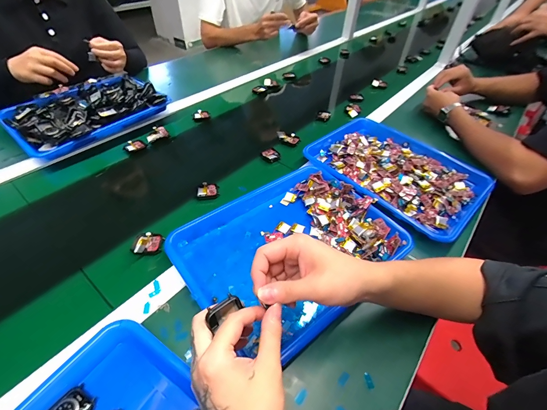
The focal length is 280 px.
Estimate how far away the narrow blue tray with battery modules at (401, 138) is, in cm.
60.8
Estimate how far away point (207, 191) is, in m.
0.546
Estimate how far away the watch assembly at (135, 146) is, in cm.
64.5
